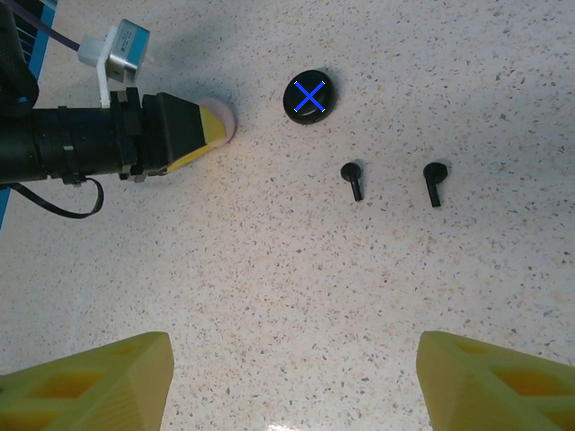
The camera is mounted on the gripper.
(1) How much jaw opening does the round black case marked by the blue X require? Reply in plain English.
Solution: A grasp on the round black case marked by the blue X requires a jaw opening of about 0.047 meters.
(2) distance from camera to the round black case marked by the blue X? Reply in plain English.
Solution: The z-distance from the camera to the round black case marked by the blue X is 0.306 meters.
